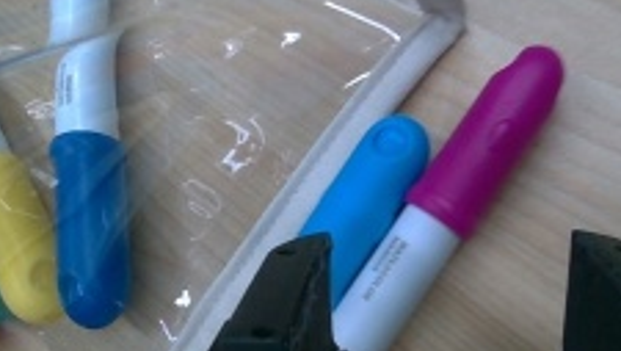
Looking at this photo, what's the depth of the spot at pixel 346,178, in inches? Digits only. 5.5
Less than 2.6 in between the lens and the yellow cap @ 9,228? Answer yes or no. no
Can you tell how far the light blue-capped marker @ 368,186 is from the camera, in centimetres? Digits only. 13.4
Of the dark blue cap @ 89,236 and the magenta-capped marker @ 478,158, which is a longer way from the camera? dark blue cap
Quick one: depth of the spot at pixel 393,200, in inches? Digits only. 5.3
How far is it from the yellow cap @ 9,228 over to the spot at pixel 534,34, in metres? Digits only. 0.140
